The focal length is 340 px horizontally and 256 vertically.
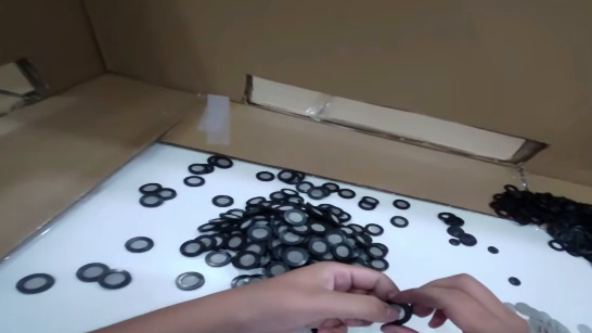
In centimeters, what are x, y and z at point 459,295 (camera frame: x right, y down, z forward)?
(9.8, 10.1, 17.7)

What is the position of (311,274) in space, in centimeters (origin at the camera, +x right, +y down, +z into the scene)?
(1.0, 10.1, 22.8)

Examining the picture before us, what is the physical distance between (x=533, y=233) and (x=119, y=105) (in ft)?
2.06

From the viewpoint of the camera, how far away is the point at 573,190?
0.54m

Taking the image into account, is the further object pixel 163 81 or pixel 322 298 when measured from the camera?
pixel 163 81

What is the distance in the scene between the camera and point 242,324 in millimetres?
199

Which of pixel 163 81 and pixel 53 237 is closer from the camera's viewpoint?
pixel 53 237

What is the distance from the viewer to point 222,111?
59.3 cm

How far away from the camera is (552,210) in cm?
43.7

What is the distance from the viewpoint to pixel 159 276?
1.022 feet

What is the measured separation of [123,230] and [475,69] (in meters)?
0.51

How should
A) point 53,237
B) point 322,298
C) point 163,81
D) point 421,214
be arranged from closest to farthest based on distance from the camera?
1. point 322,298
2. point 53,237
3. point 421,214
4. point 163,81

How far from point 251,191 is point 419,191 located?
0.23 m

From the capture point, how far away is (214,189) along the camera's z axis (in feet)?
1.44

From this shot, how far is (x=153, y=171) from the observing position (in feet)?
1.50

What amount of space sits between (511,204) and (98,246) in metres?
0.52

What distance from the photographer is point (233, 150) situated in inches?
20.44

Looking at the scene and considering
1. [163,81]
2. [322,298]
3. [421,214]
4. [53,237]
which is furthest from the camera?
[163,81]

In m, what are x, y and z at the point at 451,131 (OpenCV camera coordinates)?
(0.289, -0.085, 0.641)

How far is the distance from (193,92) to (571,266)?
66.1 centimetres

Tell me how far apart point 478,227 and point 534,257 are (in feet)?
0.28

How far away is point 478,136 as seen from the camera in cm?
64.0
